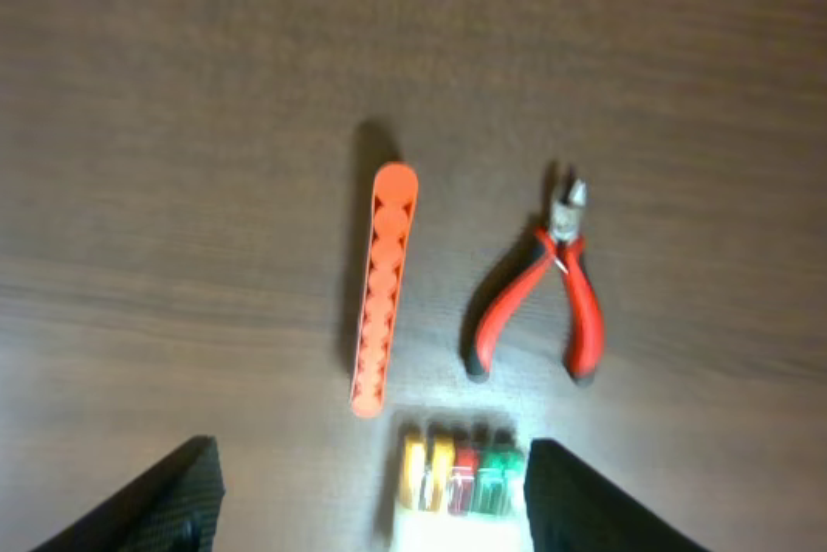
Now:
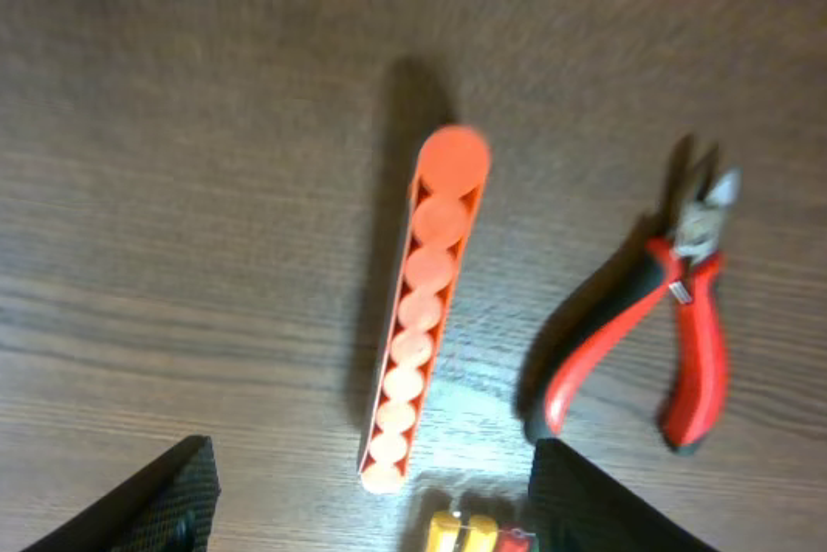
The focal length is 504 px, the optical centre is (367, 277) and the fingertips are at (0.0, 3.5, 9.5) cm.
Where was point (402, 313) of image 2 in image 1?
[371, 284]
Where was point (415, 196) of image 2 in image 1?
[374, 207]
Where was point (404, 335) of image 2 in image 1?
[374, 299]
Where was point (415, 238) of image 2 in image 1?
[375, 233]
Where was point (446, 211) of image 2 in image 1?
[394, 216]
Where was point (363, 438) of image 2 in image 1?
[351, 378]
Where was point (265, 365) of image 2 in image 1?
[282, 331]
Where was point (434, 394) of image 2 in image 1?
[401, 348]
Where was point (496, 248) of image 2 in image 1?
[434, 241]
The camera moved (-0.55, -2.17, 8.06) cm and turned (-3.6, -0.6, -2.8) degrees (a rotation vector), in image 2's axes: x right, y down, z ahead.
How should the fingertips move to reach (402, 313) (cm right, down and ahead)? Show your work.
In image 1: (371, 284)
Lens distortion: small
Without the rotation = (371, 284) rotated by (3.6, 0.6, 2.8) degrees = (377, 253)
Shift in y = 253 - 313 = -60 px
Pixels from centre = 253 - 277 = -24 px
Depth = (focal length × move down - pixels from centre × move ahead) / shift = (504 × (-2.17) - (-24) × 8.06) / (-60) = (-1093.68 - (-193.44)) / (-60) = -900.24 / (-60) = 15.0 cm
Right of the camera = (x - centre x) × depth / focal length = (402 - 367) × 15.0 / 504 = 1.0 cm
Down from the camera = (y - centre y) × depth / focal length = (313 - 277) × 15.0 / 504 = 1.1 cm
From the fingertips = (right, down, depth) - fingertips = (1.0, 1.1, 15.0) - (0.0, 3.5, 9.5) = (1.0, -2.4, 5.5) cm
Between the fingers? no
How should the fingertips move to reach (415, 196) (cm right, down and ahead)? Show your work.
In image 1: (374, 207)
Lens distortion: small
Without the rotation = (374, 207) rotated by (3.6, 0.6, 2.8) degrees = (384, 175)
Shift in x = 384 - 415 = -31 px
Pixels from centre = 384 - 367 = 17 px
Depth = (focal length × move right - pixels from centre × move ahead) / shift = (504 × (-0.55) - 17 × 8.06) / (-31) = (-277.2 - 137.02) / (-31) = -414.22 / (-31) = 13.4 cm
Right of the camera = (x - centre x) × depth / focal length = (415 - 367) × 13.4 / 504 = 1.3 cm
Down from the camera = (y - centre y) × depth / focal length = (196 - 277) × 13.4 / 504 = -2.2 cm
From the fingertips = (right, down, depth) - fingertips = (1.3, -2.2, 13.4) - (0.0, 3.5, 9.5) = (1.3, -5.7, 3.9) cm
Between the fingers? no
